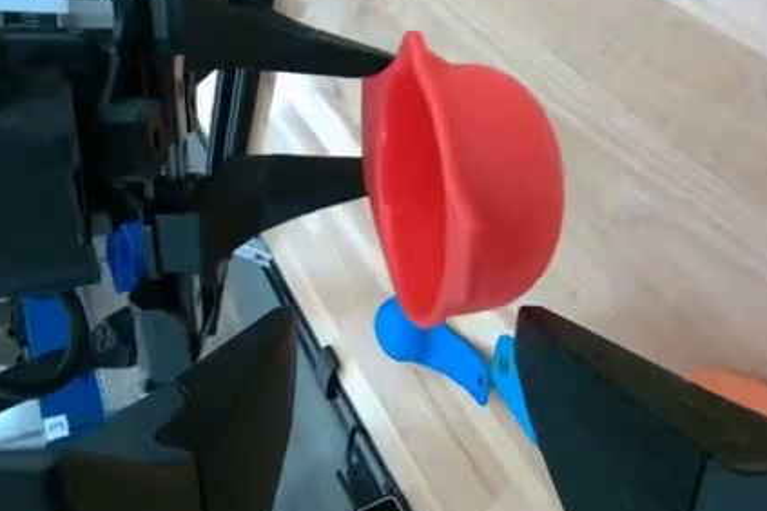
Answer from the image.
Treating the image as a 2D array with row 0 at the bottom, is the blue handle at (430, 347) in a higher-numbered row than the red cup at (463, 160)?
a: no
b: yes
a
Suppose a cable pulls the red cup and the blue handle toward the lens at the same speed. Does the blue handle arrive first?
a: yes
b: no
b
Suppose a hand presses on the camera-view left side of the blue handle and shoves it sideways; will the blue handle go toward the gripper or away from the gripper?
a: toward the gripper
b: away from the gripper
b
